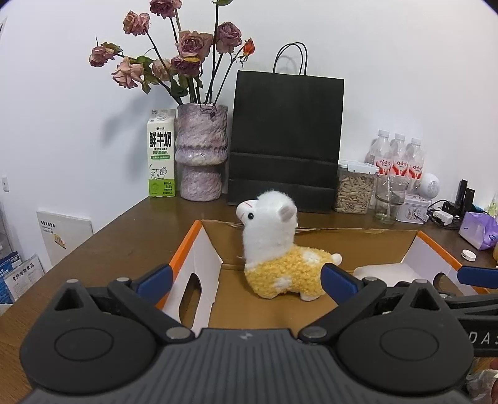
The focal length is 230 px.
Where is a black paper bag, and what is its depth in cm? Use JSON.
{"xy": [286, 140], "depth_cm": 51.1}
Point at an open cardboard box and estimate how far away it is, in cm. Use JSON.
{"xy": [199, 267], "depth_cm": 23.9}
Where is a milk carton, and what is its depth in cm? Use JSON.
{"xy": [161, 155], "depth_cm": 56.3}
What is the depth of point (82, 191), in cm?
74.0
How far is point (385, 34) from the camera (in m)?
0.46
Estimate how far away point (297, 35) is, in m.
0.51
